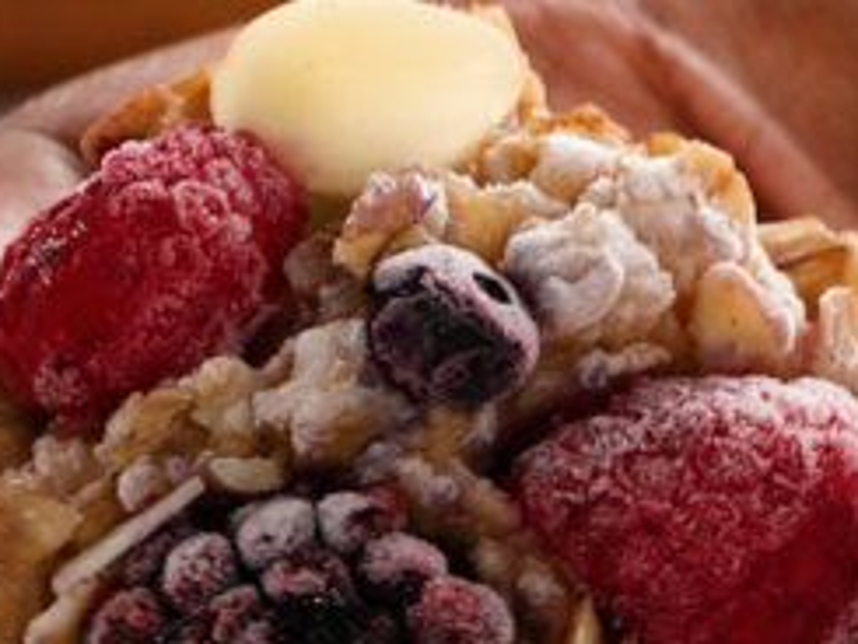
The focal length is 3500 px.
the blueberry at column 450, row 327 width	1.0 cm
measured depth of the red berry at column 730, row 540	19.7 cm
